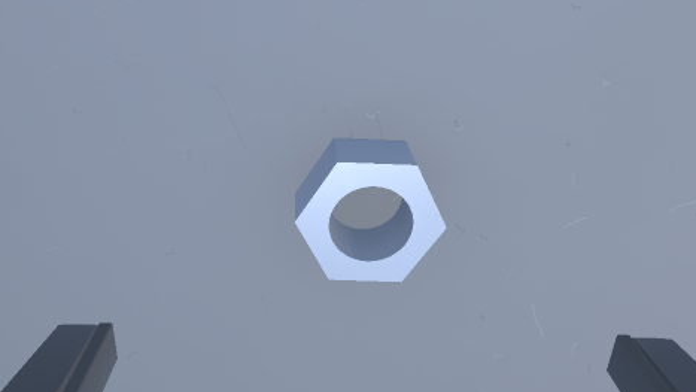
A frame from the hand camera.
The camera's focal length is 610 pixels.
Let me know the depth of the nut at (376, 243). Measure in centimeters. Digits only. 16.0
Distance, pixel (188, 200) to the nut at (376, 243) (centimeters)? Digits only. 5.1
Guess how far pixel (614, 55) is from the lens. Measure in centimeters. Digits only. 15.2
How far is pixel (616, 115) away from pixel (176, 124) (centimeters)? Digits only. 11.1
Between pixel (571, 389) and pixel (692, 128), how far is it (centimeters)? Digits only. 8.8
Estimate depth: pixel (176, 124). Measure in centimeters. Digits only. 15.1
